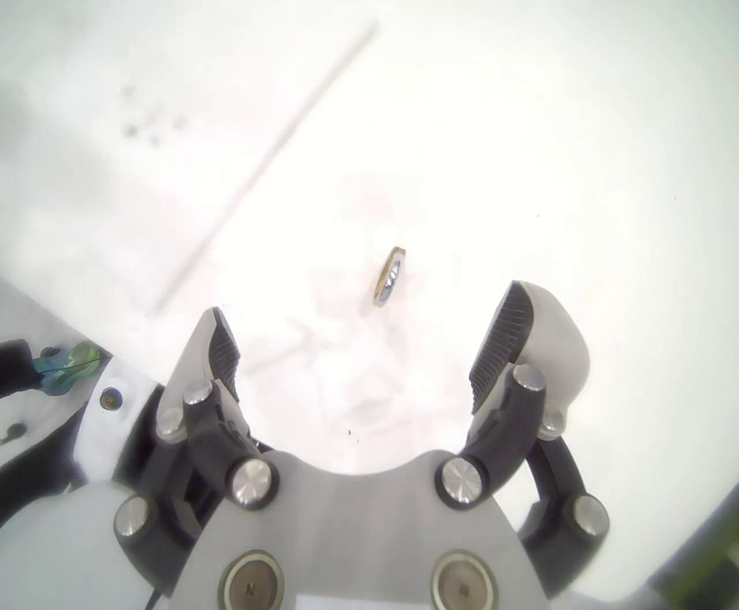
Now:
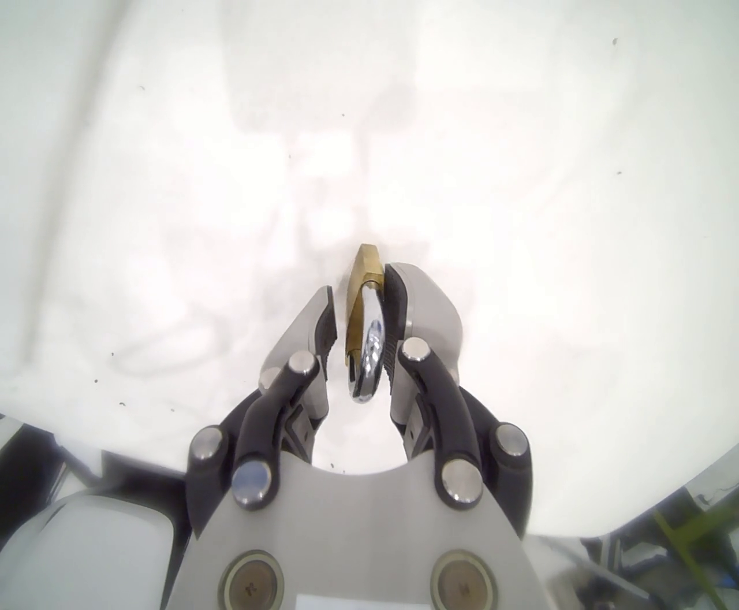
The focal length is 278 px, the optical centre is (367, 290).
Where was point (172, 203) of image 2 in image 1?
[295, 215]
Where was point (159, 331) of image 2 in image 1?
[261, 290]
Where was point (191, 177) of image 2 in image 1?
[309, 203]
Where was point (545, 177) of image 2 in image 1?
[491, 215]
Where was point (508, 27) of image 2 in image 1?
[464, 147]
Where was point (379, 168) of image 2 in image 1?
[402, 206]
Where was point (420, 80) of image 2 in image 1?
[423, 168]
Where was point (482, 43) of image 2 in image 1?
[452, 154]
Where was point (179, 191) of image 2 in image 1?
[300, 210]
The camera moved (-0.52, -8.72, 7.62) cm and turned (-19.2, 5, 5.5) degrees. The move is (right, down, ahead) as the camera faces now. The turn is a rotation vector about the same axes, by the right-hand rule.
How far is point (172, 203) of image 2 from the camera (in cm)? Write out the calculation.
In image 1: (295, 215)
Lens distortion: small
Corrected for the turn = (295, 215) rotated by (19.2, -5, -5.5) degrees = (240, 107)
Parallax in y = 107 − 203 = -96 px
Pixels from centre = 107 − 290 = -183 px
Depth = (focal length × move down − pixels from centre × move ahead) ÷ parallax = (278 × (-8.72) − (-183) × 7.62) ÷ (-96) = (-2424.16 − (-1394.46)) ÷ (-96) = -1029.7 ÷ (-96) = 10.7 cm
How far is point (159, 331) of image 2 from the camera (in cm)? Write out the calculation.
In image 1: (261, 290)
Lens distortion: too large to triangulate
Estimated depth ≈ 13.9 cm
